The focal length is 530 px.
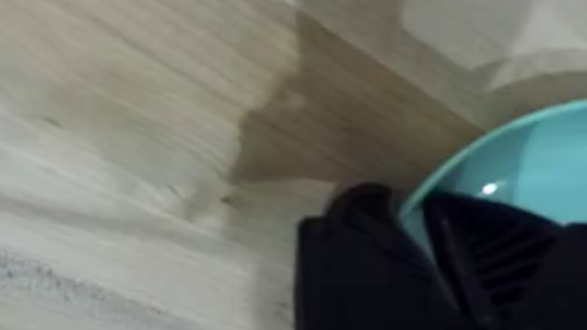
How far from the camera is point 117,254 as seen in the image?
0.209 metres

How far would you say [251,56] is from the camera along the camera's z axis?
0.178m

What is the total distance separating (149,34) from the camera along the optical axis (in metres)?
0.171

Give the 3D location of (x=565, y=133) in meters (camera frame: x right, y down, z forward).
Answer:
(0.106, -0.012, 0.207)

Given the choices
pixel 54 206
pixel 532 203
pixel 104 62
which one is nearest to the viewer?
pixel 104 62

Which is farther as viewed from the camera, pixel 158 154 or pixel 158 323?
pixel 158 323

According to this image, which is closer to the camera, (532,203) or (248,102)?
(248,102)

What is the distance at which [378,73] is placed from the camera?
18.5cm

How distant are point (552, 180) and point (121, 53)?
0.171 meters

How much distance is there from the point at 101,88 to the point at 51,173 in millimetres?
38

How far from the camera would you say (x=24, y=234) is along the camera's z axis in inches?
7.91

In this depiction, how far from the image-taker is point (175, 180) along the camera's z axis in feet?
0.645

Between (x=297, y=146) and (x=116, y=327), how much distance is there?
0.371 ft

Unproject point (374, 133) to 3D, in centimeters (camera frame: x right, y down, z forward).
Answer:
(3.0, -1.2, 19.6)

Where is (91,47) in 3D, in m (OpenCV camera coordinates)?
(-0.065, -0.038, 0.171)

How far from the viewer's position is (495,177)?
212mm

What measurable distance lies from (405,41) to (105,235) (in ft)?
0.435

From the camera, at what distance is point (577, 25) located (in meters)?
0.184

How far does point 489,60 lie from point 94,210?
0.154 meters

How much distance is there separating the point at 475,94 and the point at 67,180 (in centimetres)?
15.1

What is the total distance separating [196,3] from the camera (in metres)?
0.168

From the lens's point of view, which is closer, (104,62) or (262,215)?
(104,62)

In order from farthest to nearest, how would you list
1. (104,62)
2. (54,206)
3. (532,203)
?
(532,203) → (54,206) → (104,62)
